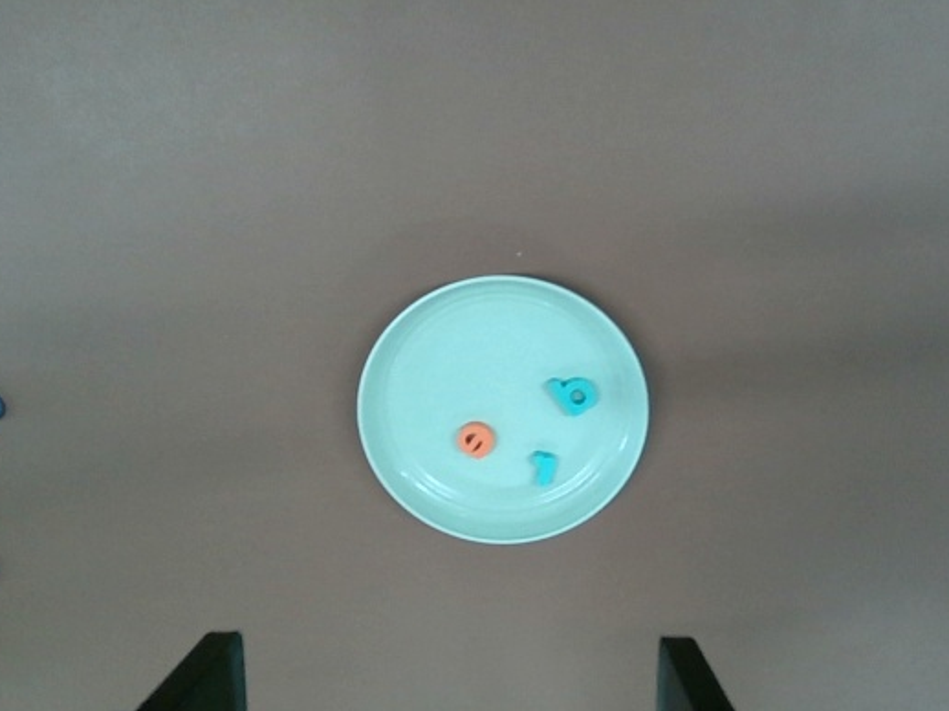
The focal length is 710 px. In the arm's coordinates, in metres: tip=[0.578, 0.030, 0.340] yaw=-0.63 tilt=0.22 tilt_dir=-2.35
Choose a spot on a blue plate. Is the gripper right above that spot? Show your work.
Blue plate: pixel (477, 350)
Going straight down, the gripper lands at: (500, 318)
Offset right in the image ≈ -0.017 m
Offset up in the image ≈ -0.023 m
Image right, in the arm's axes = (cos(yaw), sin(yaw)) = (cos(-0.63), sin(-0.63)) = (0.808, -0.589)
Image up, in the arm's axes = (-sin(yaw), cos(yaw)) = (0.589, 0.808)
Move = offset right · image right + offset up · image up = -0.017 · (0.808, -0.589) + (-0.023) · (0.589, 0.808) = (-0.027, -0.009) m
Target = tip + move = (0.578, 0.030) + (-0.027, -0.009) = (0.551, 0.021) m
Distance to move = √((-0.027)² + (-0.009)²) = 0.028 m
Lined up (within 0.02 m)? 0.028 ≥ 0.02, so no
